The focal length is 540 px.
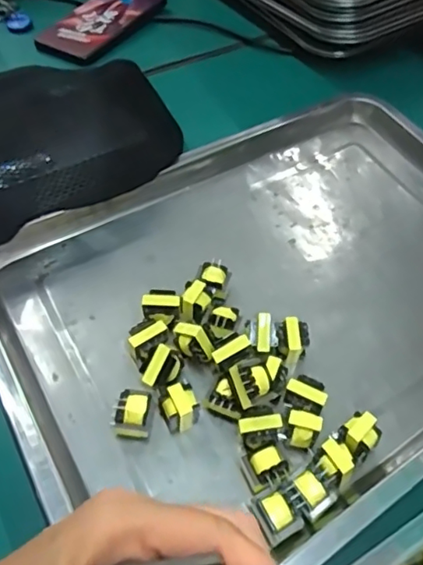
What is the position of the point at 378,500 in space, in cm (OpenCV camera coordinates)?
(8.8, 11.3, 29.0)

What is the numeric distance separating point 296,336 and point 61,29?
461 mm

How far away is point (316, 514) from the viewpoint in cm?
30.4

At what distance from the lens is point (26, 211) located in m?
0.386

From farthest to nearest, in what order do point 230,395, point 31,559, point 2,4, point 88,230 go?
point 2,4 → point 88,230 → point 230,395 → point 31,559

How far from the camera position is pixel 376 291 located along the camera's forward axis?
394 millimetres

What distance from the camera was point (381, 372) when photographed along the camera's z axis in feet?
1.170

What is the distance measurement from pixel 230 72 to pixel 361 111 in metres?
0.172

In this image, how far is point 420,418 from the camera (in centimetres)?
33.7

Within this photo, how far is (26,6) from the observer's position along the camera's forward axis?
0.666 m

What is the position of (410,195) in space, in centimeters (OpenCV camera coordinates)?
(17.3, -7.5, 45.3)

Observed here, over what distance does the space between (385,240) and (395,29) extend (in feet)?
0.871

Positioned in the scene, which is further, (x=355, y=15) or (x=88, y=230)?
(x=355, y=15)

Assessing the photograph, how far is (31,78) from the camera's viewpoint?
404 millimetres

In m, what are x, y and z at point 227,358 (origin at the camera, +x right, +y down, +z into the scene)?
(0.011, 0.045, 0.338)

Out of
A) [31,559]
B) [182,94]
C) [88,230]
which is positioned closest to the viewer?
[31,559]

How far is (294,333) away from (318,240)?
0.342 feet

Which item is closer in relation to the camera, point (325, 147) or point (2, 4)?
point (325, 147)

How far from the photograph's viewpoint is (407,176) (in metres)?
0.471

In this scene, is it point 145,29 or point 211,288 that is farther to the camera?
point 145,29

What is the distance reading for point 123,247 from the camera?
1.359ft

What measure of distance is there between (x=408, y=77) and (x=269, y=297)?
0.343m

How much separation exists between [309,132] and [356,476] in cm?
30.0
